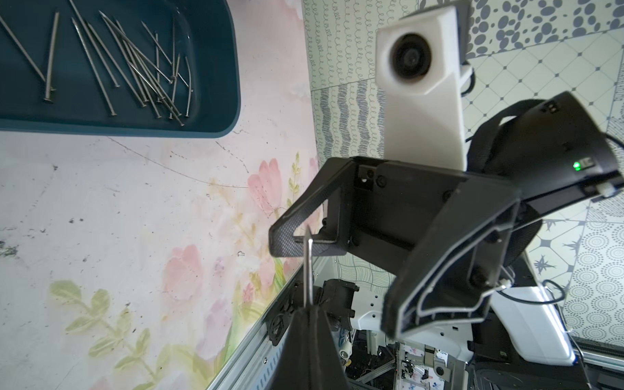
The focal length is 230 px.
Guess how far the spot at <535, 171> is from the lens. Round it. ~16cm.
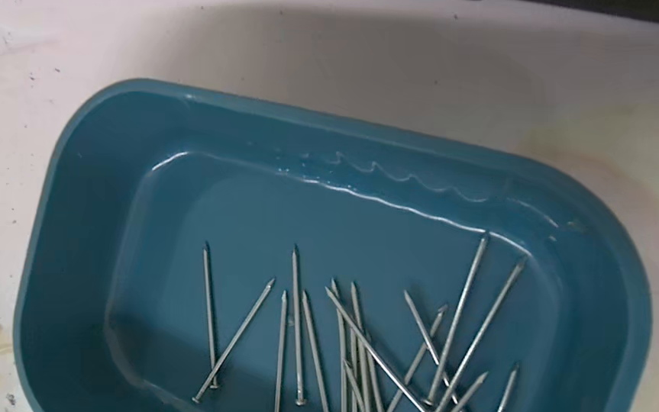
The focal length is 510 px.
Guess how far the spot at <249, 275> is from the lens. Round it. ~27cm.
